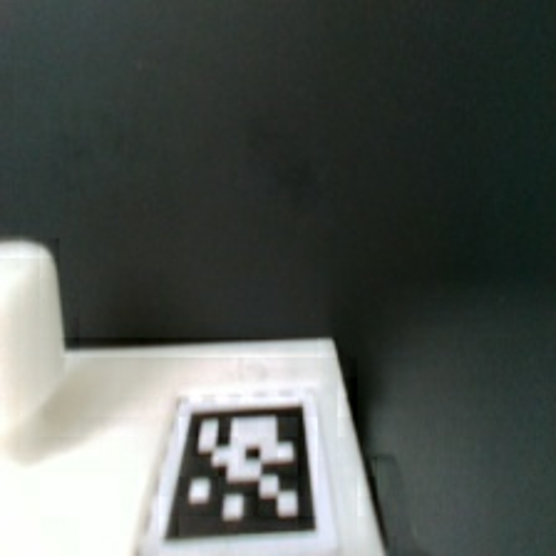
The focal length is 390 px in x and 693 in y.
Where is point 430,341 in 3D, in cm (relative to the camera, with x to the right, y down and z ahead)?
(3.3, 0.9, 8.8)

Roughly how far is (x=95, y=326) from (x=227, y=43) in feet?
0.150

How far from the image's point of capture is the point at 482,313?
8.7 centimetres

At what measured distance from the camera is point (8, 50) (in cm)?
7.8

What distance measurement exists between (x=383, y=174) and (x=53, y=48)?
0.223 ft

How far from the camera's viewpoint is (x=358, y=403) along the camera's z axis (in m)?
0.090

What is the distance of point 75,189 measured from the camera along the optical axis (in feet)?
0.271

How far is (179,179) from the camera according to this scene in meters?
0.082

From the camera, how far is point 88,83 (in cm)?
7.9

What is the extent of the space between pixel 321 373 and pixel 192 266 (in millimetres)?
31

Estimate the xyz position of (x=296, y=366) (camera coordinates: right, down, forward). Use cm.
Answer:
(0.3, 1.1, 7.9)

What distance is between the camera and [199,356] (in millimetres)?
84

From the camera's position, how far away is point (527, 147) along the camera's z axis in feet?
0.265

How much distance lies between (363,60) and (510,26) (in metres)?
0.029

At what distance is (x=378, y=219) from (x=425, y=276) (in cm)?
1.3

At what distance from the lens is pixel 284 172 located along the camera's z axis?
0.082m

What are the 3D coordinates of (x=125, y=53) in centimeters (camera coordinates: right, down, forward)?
(-3.1, -2.5, 7.8)
